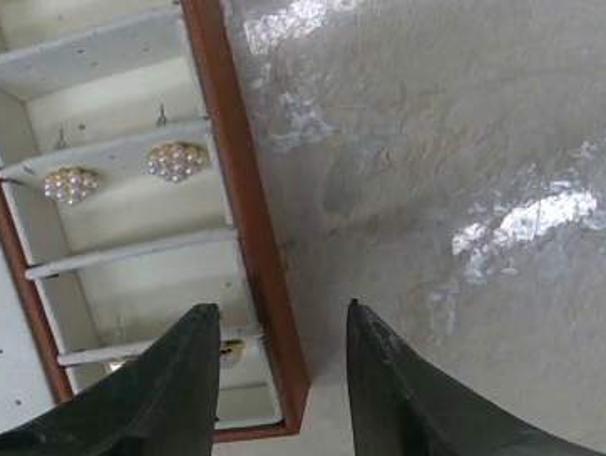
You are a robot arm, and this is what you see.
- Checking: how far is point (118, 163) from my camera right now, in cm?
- 16.3 cm from the camera.
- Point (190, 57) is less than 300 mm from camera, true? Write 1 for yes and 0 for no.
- 1
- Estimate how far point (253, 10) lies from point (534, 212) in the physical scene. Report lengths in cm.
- About 8.4 cm.
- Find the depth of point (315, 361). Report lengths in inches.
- Looks like 7.1 in.
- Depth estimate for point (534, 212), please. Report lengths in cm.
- Maybe 16.4 cm.
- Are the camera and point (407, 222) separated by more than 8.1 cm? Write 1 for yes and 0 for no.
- 1
